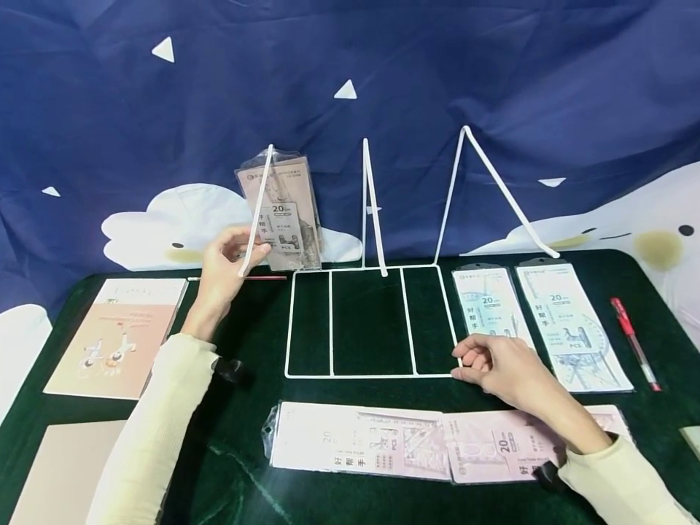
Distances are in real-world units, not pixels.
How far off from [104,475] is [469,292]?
551mm

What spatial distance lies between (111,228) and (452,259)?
0.581m

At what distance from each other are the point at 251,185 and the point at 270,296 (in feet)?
0.847

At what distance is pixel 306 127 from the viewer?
40.3 cm

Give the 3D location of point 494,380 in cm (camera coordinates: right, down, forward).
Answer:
(17.4, 16.0, 44.0)

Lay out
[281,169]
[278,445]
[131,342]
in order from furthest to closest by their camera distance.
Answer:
[131,342], [278,445], [281,169]

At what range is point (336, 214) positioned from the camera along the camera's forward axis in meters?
0.535

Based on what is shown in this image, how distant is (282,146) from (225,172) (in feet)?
0.288

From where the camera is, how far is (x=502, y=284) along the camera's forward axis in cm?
59.6

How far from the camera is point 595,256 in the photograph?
630 mm

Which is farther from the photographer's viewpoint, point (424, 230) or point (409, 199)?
point (424, 230)

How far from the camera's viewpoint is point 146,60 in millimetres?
304

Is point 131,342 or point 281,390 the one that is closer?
point 281,390

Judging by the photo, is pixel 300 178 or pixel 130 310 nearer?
pixel 300 178

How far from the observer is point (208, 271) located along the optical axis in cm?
46.5

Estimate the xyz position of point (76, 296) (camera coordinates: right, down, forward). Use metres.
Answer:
(-0.547, 0.076, 0.653)

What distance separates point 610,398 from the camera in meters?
0.482

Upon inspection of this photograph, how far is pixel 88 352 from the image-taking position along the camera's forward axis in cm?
56.4

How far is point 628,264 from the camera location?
2.044 feet

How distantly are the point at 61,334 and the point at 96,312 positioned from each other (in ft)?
0.238

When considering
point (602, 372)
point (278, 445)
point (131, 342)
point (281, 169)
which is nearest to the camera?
point (281, 169)

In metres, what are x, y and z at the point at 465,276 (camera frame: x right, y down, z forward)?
(0.196, 0.027, 0.614)

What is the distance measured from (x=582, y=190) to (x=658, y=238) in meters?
0.250
